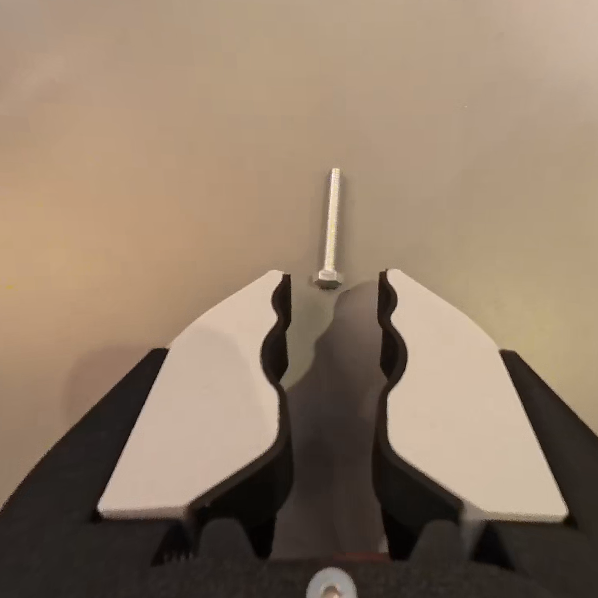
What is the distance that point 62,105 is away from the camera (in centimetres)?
17.9

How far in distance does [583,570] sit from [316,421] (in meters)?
0.101

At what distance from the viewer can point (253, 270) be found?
6.26 inches

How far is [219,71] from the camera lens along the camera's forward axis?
17.5 cm

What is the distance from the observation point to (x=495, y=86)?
16.1 centimetres

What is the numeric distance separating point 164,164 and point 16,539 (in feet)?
0.455

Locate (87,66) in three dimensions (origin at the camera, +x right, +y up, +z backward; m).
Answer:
(-0.084, 0.094, -0.181)

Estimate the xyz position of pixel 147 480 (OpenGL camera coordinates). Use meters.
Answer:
(-0.023, -0.029, -0.068)

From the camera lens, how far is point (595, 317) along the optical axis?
0.142 metres

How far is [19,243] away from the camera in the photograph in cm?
17.0

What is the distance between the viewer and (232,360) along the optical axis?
91mm

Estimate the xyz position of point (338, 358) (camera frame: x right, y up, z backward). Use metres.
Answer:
(0.015, -0.022, -0.150)

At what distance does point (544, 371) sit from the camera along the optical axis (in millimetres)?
141

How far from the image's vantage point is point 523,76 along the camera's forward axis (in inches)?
6.32
